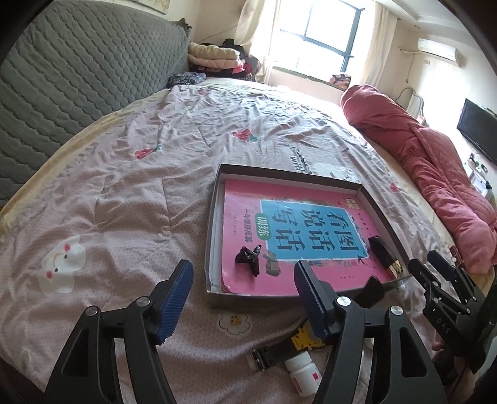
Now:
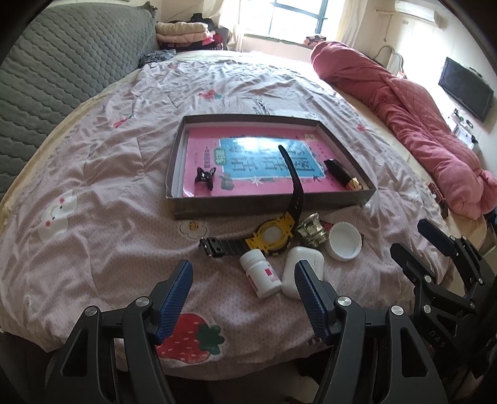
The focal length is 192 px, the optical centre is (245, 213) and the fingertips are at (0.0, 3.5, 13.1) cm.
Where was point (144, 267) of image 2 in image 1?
[179, 366]
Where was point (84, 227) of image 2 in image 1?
[94, 293]
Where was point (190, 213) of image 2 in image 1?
[231, 304]
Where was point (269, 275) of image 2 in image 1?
[315, 379]
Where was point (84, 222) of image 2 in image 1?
[95, 287]
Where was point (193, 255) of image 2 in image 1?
[238, 361]
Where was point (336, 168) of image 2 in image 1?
[380, 247]
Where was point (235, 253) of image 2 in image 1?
[282, 356]
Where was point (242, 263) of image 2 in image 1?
[288, 365]
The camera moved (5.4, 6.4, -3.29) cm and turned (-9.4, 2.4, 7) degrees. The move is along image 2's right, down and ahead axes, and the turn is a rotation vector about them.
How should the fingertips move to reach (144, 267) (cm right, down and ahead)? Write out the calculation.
Same point in image 1: (179, 366)
Lens distortion: too large to triangulate
Estimated depth ≈ 17.8 cm
Right of the camera ≈ -10.7 cm
Down from the camera ≈ 5.7 cm
From the fingertips = (right, down, depth) − fingertips = (-10.7, 5.7, 17.8) − (0.0, 3.5, 13.1) = (-10.7, 2.2, 4.7) cm
Is that point where the fingertips would close? no
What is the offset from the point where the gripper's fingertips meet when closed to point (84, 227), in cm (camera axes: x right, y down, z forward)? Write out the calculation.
Same point in image 1: (94, 293)
Lens distortion: too large to triangulate
Estimated depth ≈ 18.7 cm
Right of the camera ≈ -21.4 cm
Down from the camera ≈ 1.8 cm
From the fingertips = (right, down, depth) − fingertips = (-21.4, 1.8, 18.7) − (0.0, 3.5, 13.1) = (-21.4, -1.7, 5.6) cm
Is that point where the fingertips would close? no
